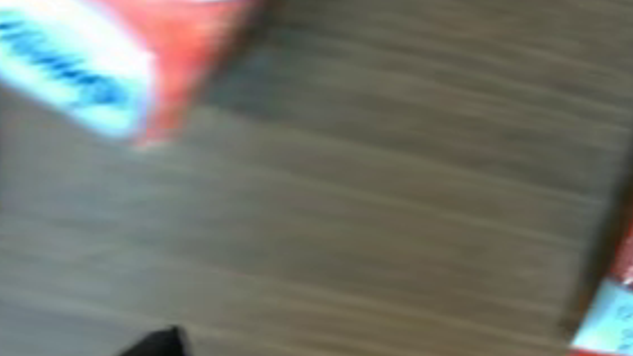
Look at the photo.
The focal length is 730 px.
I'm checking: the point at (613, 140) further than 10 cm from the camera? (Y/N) Y.
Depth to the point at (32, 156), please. 0.197 m.
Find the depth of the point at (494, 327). 0.199 m.
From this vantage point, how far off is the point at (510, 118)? 0.164 m.
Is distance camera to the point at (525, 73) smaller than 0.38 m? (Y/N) Y.
